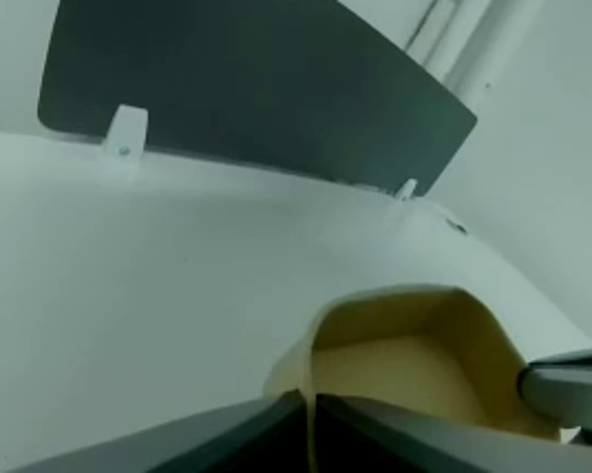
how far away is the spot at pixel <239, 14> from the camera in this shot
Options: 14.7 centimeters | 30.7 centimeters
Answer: 30.7 centimeters
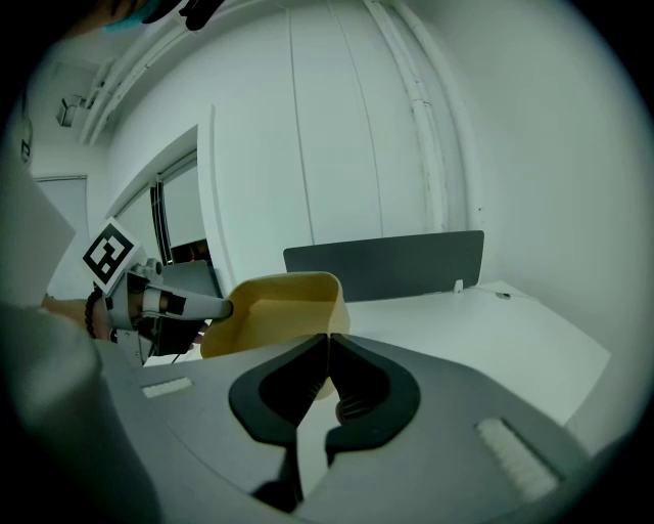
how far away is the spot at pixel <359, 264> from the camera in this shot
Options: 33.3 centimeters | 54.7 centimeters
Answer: 54.7 centimeters
